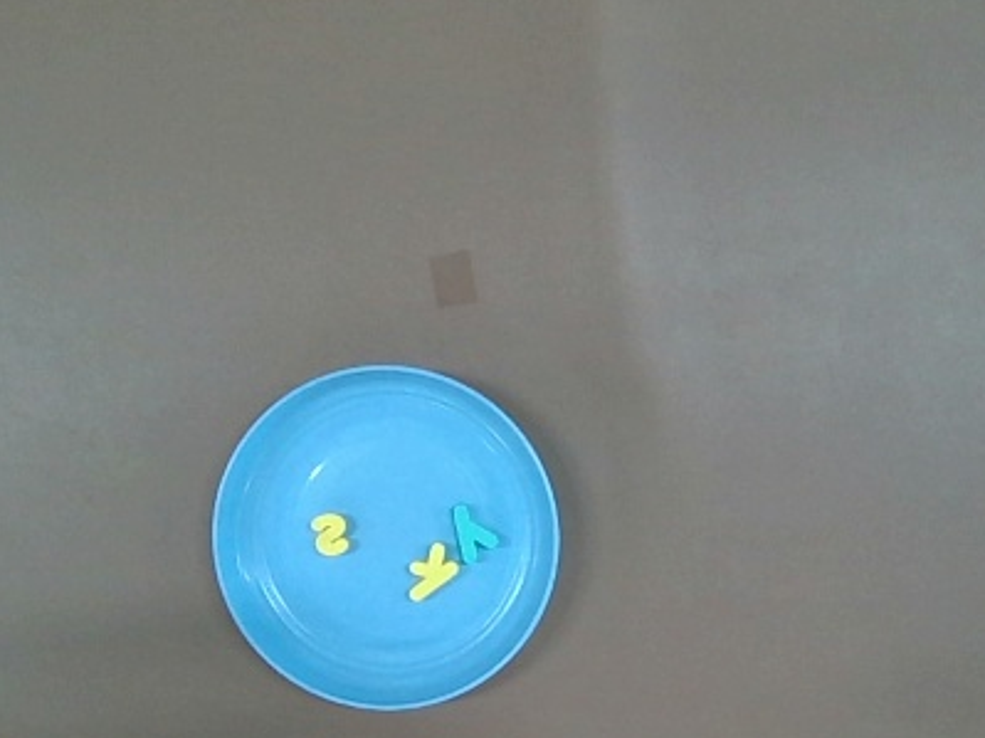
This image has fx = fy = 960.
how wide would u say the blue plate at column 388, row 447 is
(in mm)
197 millimetres

